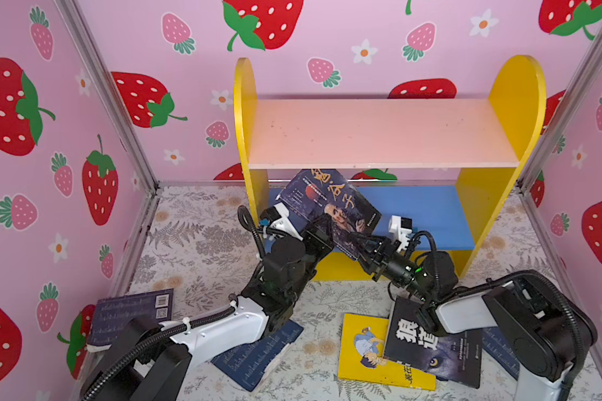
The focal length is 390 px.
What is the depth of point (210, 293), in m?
1.004
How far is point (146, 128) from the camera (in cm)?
111.7
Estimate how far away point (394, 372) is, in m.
0.851
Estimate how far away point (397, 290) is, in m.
1.004
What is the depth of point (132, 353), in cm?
42.3
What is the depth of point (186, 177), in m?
1.269
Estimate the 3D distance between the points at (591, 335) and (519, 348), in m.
0.092
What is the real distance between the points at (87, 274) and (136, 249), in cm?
14.3
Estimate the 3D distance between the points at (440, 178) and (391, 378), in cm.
69.4
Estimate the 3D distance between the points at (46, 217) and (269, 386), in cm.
57.1
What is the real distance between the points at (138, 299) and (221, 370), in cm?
29.1
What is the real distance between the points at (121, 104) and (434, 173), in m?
0.934
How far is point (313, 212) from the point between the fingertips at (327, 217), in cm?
3.6
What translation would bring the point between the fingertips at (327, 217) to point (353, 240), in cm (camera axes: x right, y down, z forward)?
5.5, 4.9, 0.0
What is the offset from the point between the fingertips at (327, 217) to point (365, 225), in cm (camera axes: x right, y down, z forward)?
8.6, 1.8, 4.1
